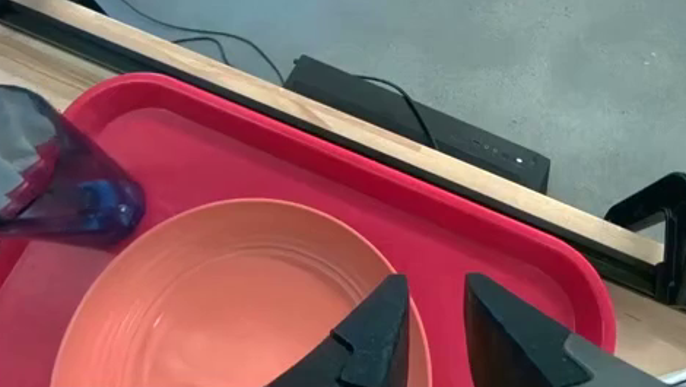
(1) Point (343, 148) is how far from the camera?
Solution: 39.0 cm or so.
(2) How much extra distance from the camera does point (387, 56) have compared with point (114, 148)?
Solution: I'd say 96.8 cm.
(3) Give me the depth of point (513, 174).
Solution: It's roughly 74.8 cm from the lens.
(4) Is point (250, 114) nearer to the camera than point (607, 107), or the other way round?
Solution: That would be point (250, 114).
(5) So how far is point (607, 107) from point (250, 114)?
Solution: About 121.1 cm, straight-line.
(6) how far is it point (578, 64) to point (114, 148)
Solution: Best guess: 129.5 cm.
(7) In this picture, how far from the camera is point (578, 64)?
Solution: About 131.2 cm.
